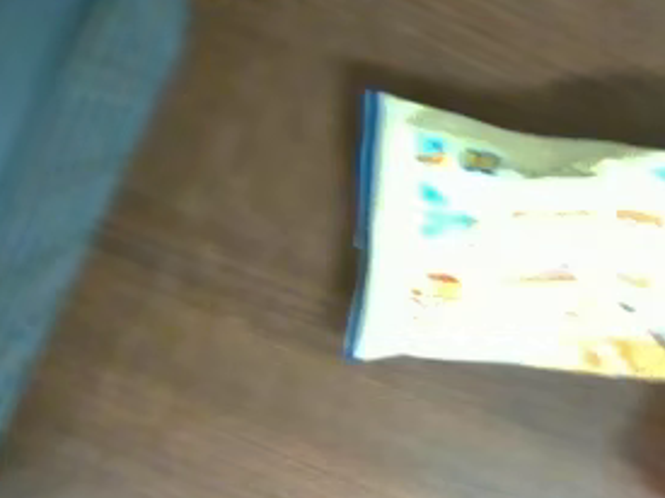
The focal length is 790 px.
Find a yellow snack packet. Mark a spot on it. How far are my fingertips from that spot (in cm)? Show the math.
Where the fingertips would meet: pixel (359, 422), depth ≈ 9.5 cm
Yellow snack packet: pixel (576, 255), depth ≈ 38.8 cm
Forward = object depth - fingertip depth = 38.8 - 9.5 = 29.3 cm
Right of the fingertips ≈ 10.4 cm
Down from the fingertips ≈ 2.1 cm
Total distance = sqrt(forward^2 + right^2 + down^2) = sqrt(29.3^2 + 10.4^2 + 2.1^2) = 31.2 cm
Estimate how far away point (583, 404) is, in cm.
42.4
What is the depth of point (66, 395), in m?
0.412
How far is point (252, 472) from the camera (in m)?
0.415
